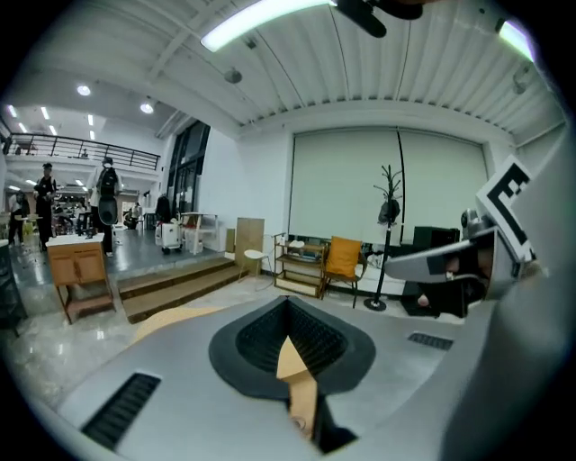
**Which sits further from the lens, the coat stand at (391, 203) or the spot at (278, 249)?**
the spot at (278, 249)

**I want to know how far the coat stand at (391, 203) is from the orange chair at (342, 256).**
86 cm

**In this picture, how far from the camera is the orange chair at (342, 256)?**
163 cm

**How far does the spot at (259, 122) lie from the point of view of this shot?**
219 cm

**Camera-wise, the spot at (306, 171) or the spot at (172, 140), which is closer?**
the spot at (306, 171)

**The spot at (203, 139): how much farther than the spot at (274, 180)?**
125 cm

